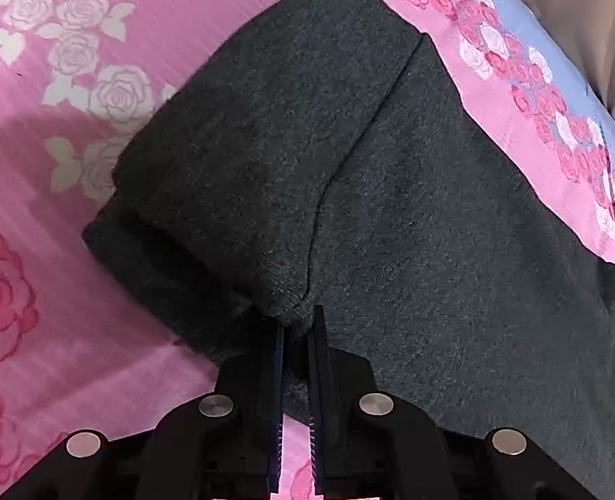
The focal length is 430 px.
[request] In this picture, how far from the camera is the pink rose-print bed sheet near 17,138? Answer in millimetres. Roughly is fine. Number only.
[reply] 119
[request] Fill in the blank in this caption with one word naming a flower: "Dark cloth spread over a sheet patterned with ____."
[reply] Roses
[request] whats closer to the camera the point near 363,181 or pixel 523,187
[reply] point near 363,181
[request] Please tell me the depth of pixel 591,155 as seen from the camera. Answer in millimetres. Roughly is fine. Number only.
[reply] 353
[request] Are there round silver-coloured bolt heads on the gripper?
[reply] Yes, the gripper has round silver-coloured bolt heads on it.
[request] Camera distance of pixel 298,114? Answer in millimetres. Roughly is fine. Number only.
[reply] 132
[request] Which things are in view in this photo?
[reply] A dark grey folded piece of fabric, a pink floral sheet and a black two-fingered gripper are in view.
